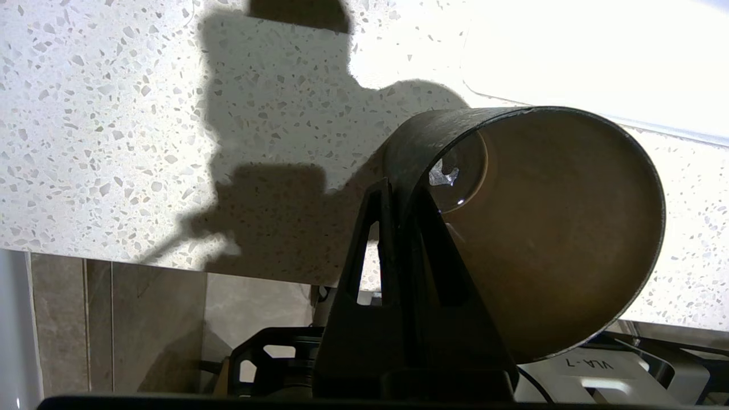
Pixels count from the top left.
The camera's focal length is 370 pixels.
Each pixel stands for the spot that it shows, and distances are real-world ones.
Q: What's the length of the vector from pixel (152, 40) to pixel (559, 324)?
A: roughly 21.4 centimeters
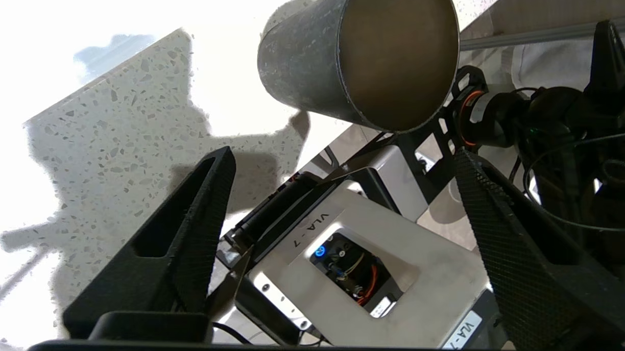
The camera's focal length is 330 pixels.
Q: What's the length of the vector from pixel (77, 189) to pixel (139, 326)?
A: roughly 16.3 centimeters
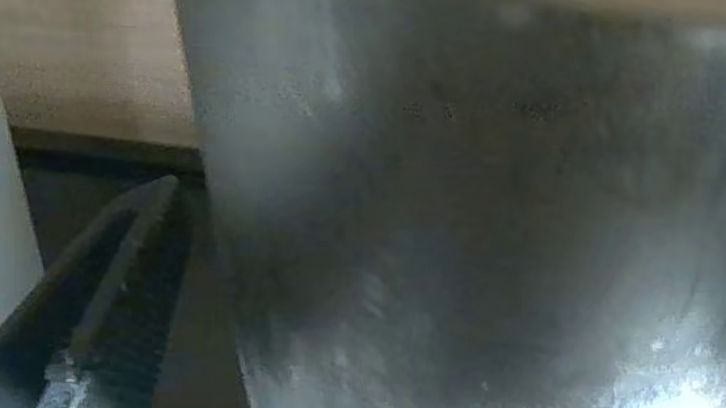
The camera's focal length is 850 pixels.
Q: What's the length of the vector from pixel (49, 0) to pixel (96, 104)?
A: roughly 3.1 centimeters
